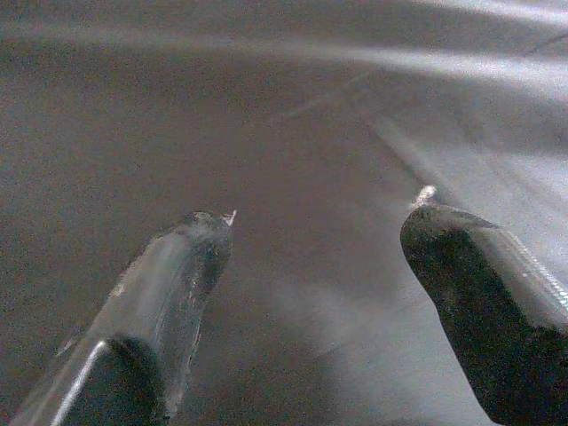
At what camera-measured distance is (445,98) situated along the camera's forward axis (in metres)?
0.204

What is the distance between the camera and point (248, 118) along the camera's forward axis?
19.2 cm

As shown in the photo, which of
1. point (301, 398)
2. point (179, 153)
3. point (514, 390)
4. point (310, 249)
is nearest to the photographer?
point (514, 390)

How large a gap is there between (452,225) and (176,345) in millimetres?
62

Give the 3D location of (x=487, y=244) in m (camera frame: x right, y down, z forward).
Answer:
(0.039, 0.006, 0.069)

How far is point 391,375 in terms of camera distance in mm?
105

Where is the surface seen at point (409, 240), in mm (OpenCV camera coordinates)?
(33, 8, 96)

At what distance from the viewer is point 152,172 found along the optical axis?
16.1 cm

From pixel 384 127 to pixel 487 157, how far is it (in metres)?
0.051

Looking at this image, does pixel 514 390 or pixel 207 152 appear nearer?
pixel 514 390

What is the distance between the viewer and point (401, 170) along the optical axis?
0.543 ft

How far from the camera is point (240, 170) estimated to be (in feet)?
0.534

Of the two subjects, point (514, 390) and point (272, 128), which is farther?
point (272, 128)

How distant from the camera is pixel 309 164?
0.546ft

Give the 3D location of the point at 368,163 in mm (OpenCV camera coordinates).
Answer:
(38, -22, 168)

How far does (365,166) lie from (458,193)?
4.2 cm

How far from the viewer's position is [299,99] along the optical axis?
0.671ft

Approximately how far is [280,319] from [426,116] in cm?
14.0

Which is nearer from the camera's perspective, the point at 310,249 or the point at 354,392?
the point at 354,392

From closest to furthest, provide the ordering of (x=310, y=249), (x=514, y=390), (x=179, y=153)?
1. (x=514, y=390)
2. (x=310, y=249)
3. (x=179, y=153)

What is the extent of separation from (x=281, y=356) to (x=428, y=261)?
2.03 inches

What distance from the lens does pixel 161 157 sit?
169 millimetres
